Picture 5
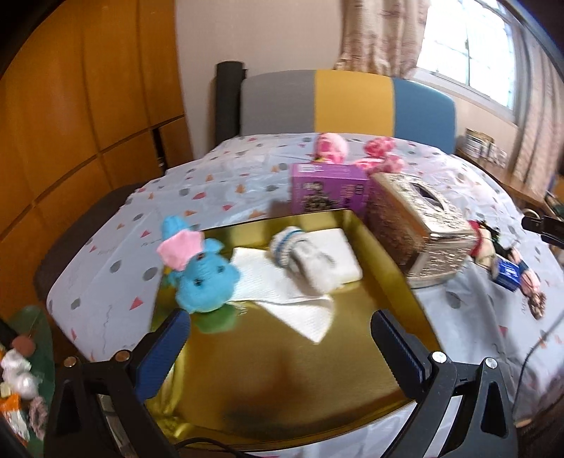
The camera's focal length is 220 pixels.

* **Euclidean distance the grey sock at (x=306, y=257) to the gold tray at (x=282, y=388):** 6 in.
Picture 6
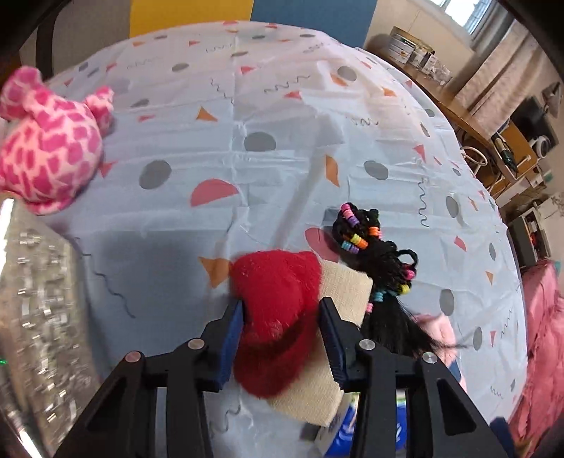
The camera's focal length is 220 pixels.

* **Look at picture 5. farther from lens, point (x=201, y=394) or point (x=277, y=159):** Point (x=277, y=159).
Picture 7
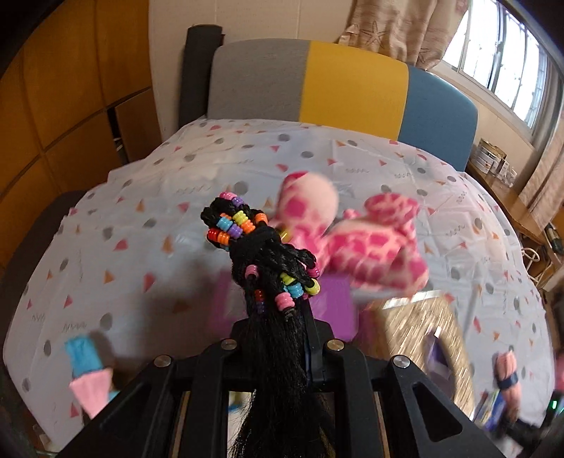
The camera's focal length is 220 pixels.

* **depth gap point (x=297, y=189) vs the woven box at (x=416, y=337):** 3 in.
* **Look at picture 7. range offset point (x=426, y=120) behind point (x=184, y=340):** 14 in.
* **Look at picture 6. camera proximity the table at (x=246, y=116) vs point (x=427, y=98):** The table at (x=246, y=116).
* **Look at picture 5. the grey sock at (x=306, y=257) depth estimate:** 10 in.
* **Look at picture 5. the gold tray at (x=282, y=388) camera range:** 7 in.
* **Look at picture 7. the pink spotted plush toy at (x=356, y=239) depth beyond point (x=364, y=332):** 3 in.
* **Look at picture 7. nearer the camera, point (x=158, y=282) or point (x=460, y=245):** Point (x=158, y=282).
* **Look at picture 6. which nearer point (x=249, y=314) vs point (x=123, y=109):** Point (x=249, y=314).
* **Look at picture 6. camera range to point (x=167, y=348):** 5 in.
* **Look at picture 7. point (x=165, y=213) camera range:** 14 in.
